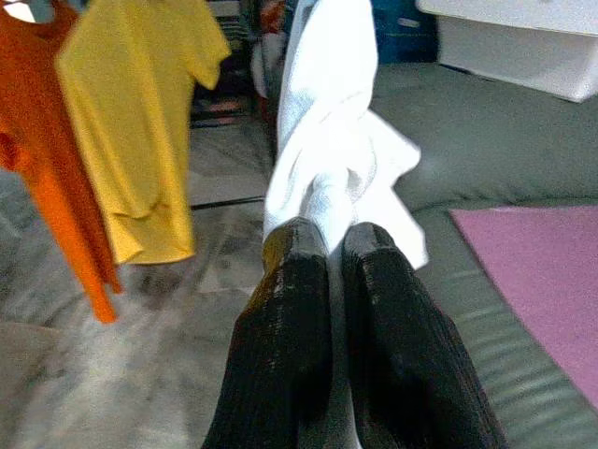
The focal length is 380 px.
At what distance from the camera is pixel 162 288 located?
42.76 inches

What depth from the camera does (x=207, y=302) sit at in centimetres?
104.3

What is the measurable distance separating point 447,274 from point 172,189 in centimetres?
56.3

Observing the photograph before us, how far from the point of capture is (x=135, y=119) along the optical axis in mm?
724

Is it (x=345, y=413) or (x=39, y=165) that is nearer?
(x=345, y=413)

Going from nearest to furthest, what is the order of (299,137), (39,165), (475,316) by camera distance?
(299,137) < (475,316) < (39,165)

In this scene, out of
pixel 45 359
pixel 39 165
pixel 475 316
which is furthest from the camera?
pixel 45 359

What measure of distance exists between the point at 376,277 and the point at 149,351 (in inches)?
39.00

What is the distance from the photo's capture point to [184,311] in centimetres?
102.2

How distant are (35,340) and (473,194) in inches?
42.28

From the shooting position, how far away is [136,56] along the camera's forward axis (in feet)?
2.281

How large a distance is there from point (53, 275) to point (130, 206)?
59.2 centimetres

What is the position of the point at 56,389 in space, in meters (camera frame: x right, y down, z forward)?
(-0.551, 0.384, 0.865)

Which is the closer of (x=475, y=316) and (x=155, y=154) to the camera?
(x=475, y=316)

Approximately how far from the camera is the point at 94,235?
87.3 cm

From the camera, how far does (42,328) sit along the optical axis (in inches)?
38.78

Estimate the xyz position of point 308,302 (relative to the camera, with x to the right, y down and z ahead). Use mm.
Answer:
(2, 14, 64)

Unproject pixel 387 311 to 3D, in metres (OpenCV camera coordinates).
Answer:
(0.015, 0.015, 0.063)

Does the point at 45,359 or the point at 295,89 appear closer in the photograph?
the point at 295,89

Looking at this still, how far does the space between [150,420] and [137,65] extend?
0.727m

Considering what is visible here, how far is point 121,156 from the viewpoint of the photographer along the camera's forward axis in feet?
2.325

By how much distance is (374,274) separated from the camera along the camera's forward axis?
6.9 cm

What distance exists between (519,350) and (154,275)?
3.148ft
